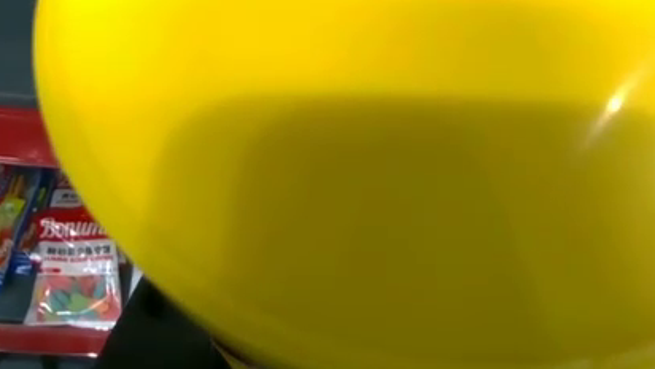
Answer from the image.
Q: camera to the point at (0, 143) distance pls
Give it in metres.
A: Maybe 0.336 m.
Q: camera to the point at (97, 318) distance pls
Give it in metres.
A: Maybe 0.663 m.
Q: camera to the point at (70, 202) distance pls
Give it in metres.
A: Maybe 0.729 m.
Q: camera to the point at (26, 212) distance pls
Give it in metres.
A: Maybe 0.705 m.
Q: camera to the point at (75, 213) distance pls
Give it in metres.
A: Maybe 0.706 m.
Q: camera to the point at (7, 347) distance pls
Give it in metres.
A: Maybe 0.657 m.
